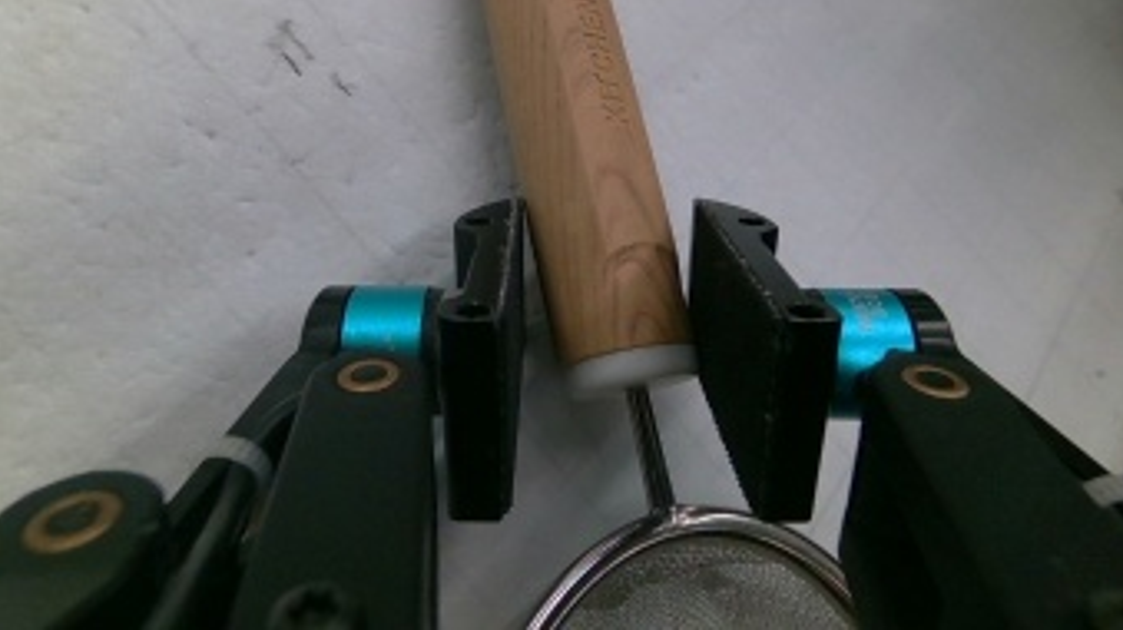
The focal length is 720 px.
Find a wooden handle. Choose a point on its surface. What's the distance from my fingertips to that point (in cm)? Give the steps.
Where the fingertips would meet: pixel (601, 279), depth ≈ 11.4 cm
Wooden handle: pixel (604, 250), depth ≈ 9.0 cm
Ahead = object depth - fingertip depth = 9.0 - 11.4 = -2.4 cm
Right of the fingertips ≈ -0.2 cm
Down from the fingertips ≈ -0.5 cm
Total distance = √(ahead² + right² + down²) = √((-2.4)² + (-0.2)² + (-0.5)²) = 2.5 cm
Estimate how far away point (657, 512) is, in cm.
9.2
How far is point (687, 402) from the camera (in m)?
0.116
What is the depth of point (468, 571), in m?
0.098
